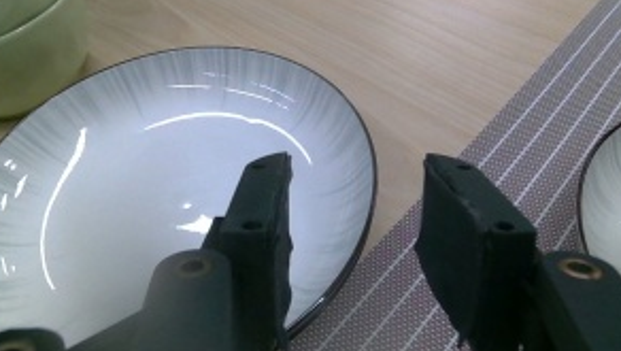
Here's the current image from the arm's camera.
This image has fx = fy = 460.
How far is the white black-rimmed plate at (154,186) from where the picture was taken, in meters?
0.232 m
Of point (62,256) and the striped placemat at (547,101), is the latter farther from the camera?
yep
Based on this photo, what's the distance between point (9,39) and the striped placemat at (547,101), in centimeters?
29.7 cm
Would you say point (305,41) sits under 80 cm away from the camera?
yep
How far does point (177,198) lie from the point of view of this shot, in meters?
0.226 m
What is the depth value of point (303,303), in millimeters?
166 mm
